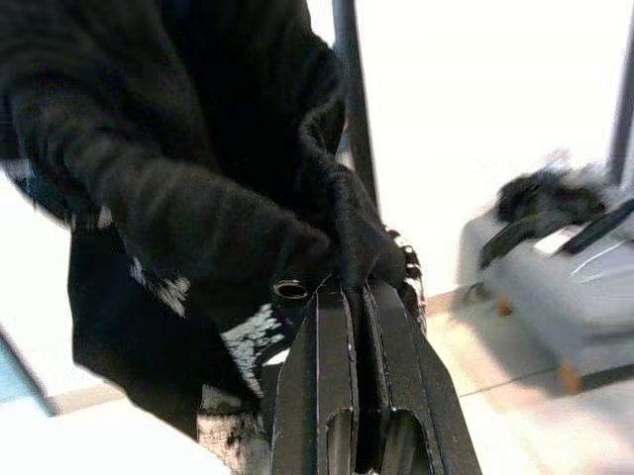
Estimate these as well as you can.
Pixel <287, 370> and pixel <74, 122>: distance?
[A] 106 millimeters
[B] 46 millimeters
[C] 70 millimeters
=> A
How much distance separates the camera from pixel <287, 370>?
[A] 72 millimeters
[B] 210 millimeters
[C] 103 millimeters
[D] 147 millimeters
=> A
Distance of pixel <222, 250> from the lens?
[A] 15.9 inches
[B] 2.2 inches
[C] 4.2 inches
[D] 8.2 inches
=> C
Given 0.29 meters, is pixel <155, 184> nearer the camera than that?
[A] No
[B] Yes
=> B
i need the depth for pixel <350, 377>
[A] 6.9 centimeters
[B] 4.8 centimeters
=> A
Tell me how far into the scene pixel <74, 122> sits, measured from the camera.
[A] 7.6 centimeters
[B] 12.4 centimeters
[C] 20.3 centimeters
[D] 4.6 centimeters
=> B
